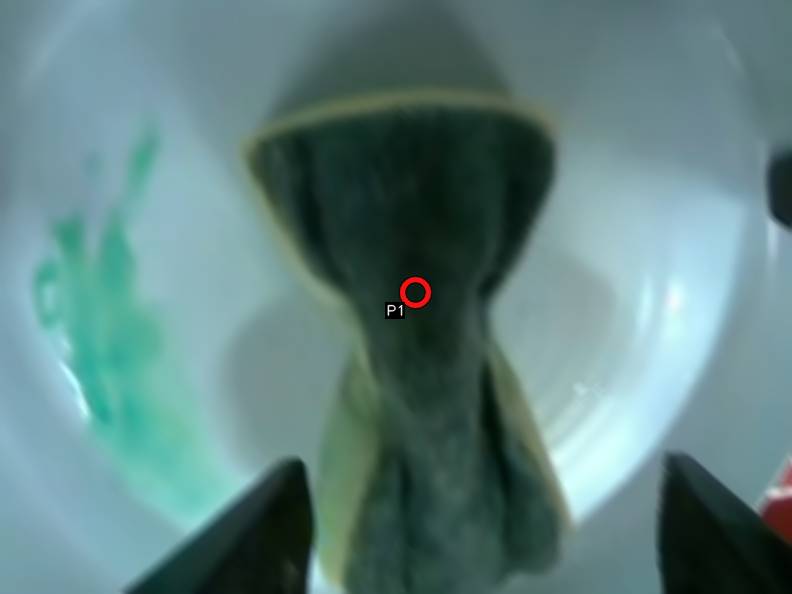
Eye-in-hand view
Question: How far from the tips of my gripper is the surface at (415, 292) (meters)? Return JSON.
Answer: {"answer_m": 0.036}

